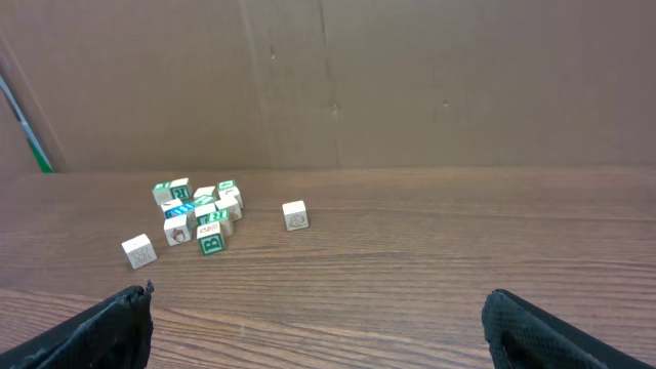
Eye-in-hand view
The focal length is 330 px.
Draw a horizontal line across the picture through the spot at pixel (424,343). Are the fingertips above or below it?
Above.
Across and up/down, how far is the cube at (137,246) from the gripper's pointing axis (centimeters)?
24.7 cm to the left, 18.4 cm down.
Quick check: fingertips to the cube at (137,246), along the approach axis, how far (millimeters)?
About 285 mm.
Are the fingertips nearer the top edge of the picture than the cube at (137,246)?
No.
